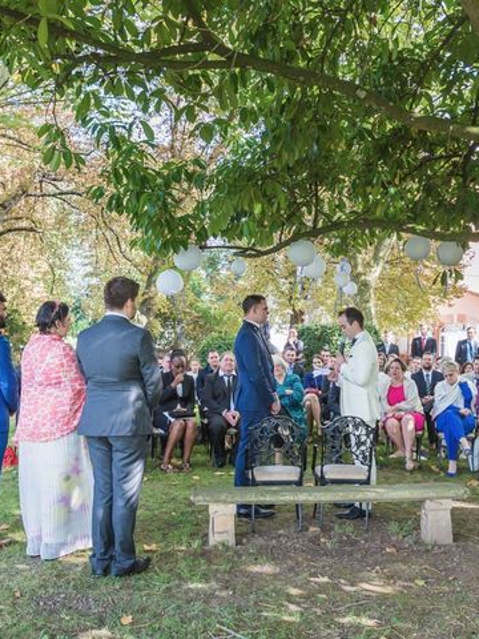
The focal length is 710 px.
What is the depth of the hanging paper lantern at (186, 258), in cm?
707.4
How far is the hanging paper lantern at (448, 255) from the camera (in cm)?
732.8
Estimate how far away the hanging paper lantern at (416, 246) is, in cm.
723.0
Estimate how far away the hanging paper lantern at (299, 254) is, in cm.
754.3
